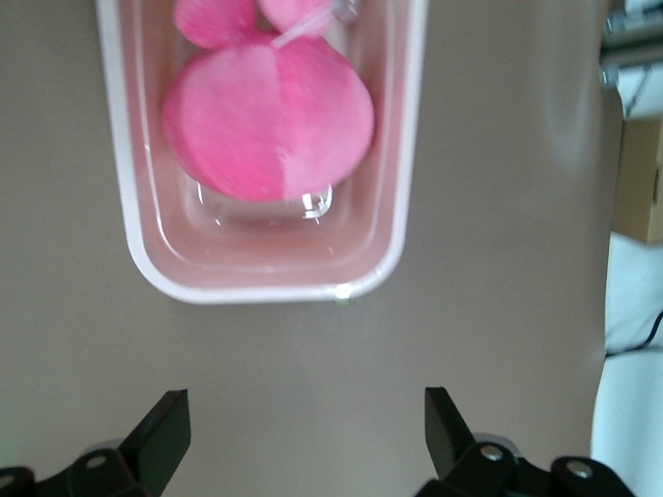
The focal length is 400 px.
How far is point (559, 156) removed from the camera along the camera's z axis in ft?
1.713

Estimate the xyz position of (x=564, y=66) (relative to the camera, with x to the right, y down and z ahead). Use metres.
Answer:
(0.282, -0.225, 0.487)

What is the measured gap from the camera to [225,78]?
1.075 ft

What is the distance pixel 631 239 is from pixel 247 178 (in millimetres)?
532

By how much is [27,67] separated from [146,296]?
0.857ft

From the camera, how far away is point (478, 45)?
0.461 metres

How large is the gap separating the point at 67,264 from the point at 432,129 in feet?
1.476

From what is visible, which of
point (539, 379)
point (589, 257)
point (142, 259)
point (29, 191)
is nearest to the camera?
point (142, 259)

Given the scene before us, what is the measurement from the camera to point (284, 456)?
582 millimetres

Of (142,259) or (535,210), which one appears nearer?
(142,259)

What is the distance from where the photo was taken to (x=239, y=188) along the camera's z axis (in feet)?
1.186

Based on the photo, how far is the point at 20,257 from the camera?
438 mm

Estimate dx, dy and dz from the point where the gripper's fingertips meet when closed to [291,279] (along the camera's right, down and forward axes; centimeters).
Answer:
(-2.8, -3.3, 20.8)

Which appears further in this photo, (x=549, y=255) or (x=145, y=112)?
(x=549, y=255)

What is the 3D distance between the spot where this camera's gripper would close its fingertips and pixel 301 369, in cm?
39.6

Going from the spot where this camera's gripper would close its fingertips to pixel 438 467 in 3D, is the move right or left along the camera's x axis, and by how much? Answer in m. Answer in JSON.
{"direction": "right", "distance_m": 0.045}

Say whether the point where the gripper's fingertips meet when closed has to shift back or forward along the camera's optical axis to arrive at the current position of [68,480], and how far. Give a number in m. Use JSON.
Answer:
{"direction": "back", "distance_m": 0.066}

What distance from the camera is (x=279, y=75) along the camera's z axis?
0.330m

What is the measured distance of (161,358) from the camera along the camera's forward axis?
1.647 feet

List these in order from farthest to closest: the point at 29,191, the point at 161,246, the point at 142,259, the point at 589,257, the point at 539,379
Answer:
the point at 539,379
the point at 589,257
the point at 29,191
the point at 161,246
the point at 142,259

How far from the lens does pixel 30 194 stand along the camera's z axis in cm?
42.1

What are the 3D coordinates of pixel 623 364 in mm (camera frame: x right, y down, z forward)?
(475, 189, 653)

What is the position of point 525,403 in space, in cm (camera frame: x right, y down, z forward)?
(30.8, 24.6, 63.9)

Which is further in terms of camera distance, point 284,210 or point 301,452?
point 301,452

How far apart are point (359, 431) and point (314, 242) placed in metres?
0.318

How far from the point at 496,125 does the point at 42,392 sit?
64.9 centimetres
